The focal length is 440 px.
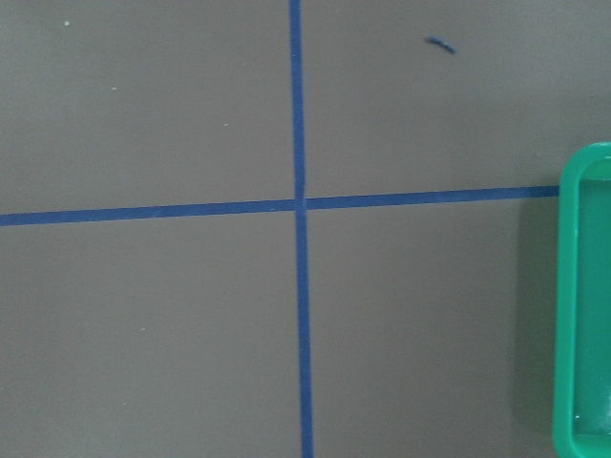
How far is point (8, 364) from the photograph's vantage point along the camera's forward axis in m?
0.37

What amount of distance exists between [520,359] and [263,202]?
25.5cm

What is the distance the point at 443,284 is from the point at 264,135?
0.20m

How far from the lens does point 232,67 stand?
1.285ft

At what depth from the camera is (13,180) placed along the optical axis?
1.262 ft

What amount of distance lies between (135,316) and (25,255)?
4.29 inches

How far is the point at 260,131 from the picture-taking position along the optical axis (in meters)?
0.39

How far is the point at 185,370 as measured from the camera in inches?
14.71

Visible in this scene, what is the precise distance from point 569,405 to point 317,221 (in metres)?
0.24

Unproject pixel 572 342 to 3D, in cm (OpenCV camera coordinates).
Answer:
(20.5, 8.5, 34.2)

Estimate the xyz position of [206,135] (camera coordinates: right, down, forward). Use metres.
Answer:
(-0.087, -0.084, 0.387)

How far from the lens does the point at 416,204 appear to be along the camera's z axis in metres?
0.38

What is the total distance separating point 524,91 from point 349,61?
15.6cm

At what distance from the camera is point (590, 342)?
1.222ft

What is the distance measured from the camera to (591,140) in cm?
38.7

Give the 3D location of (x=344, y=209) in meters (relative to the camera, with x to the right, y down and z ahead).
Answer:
(0.033, -0.019, 0.383)

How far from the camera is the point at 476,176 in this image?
0.39 m

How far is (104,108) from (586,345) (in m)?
0.46
